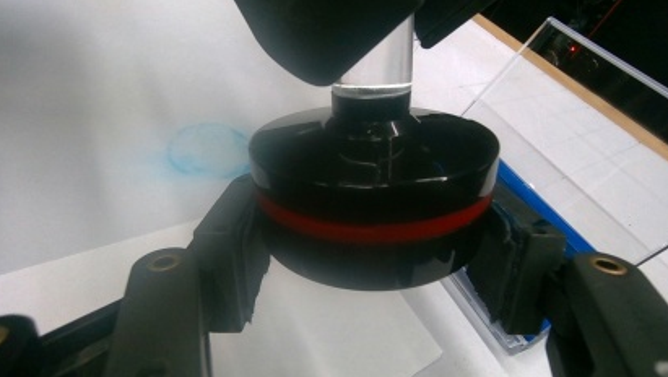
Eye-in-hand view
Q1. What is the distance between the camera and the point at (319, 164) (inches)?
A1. 3.0

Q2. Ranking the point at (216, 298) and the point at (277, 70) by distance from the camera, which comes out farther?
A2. point at (277, 70)

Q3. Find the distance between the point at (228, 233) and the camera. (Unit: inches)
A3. 2.8

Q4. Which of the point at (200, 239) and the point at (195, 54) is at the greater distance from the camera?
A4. point at (195, 54)

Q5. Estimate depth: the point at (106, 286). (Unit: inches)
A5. 5.4

